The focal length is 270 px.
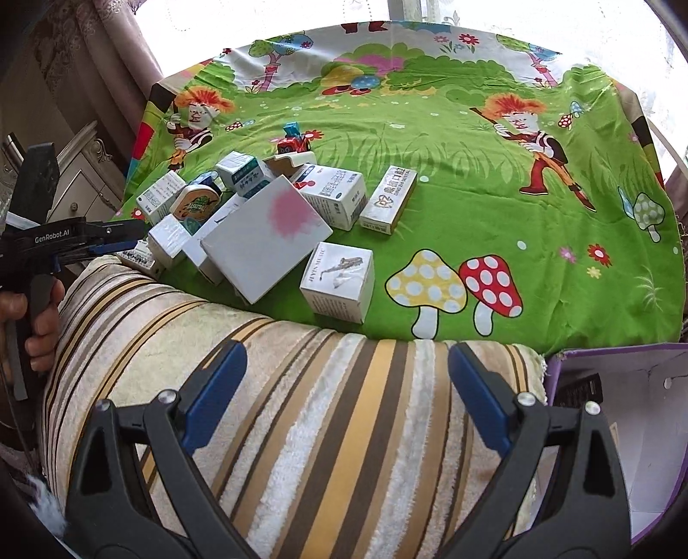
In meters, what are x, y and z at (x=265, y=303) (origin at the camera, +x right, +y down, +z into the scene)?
(-0.070, 0.030, 0.215)

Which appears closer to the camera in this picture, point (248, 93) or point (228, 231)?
point (228, 231)

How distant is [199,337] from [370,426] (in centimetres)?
11.2

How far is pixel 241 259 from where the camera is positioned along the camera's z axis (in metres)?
0.187

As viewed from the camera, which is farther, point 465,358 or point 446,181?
point 446,181

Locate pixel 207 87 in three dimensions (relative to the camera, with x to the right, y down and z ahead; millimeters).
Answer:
(-296, -380, 402)

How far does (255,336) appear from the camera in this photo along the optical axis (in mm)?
149

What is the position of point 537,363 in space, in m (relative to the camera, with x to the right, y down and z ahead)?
(0.131, 0.066, 0.140)

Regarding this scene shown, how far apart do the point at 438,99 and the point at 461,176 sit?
0.698ft

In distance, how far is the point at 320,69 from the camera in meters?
0.437

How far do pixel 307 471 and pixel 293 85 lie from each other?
0.597 metres

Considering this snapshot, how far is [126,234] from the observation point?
0.160 m

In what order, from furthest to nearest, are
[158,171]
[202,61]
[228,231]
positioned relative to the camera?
[202,61] > [158,171] > [228,231]

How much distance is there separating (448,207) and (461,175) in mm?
56

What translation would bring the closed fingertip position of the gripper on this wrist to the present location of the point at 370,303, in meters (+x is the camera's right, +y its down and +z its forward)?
(0.016, -0.009, 0.073)

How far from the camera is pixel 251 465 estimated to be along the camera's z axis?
0.080 meters

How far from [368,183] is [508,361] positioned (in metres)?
0.216

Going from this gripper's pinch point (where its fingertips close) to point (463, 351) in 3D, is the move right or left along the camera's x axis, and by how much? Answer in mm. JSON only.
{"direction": "right", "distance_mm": 47}

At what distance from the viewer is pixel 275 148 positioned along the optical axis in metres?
0.346

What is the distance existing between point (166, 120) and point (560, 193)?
64.0cm

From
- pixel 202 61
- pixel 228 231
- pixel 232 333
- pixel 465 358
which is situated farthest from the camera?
pixel 202 61

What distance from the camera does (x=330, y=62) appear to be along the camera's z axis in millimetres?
428

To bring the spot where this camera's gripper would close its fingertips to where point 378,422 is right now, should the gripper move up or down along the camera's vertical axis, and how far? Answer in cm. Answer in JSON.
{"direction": "down", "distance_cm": 2.9}

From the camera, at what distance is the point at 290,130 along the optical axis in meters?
0.299

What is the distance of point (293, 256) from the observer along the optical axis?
7.87 inches

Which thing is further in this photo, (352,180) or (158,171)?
(158,171)

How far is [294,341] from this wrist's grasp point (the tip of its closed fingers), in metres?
0.038
